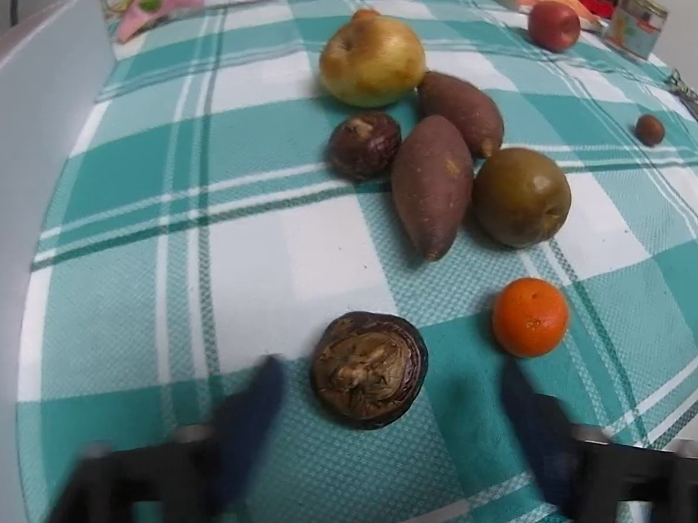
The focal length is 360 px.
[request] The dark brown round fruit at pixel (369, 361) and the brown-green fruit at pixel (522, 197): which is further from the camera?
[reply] brown-green fruit
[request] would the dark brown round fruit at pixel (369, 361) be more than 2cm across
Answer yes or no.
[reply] yes
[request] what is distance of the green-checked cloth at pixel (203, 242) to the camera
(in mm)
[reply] 158
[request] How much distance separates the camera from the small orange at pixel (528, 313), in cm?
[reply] 13.2
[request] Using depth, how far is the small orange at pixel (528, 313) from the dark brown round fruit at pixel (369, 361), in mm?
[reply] 64
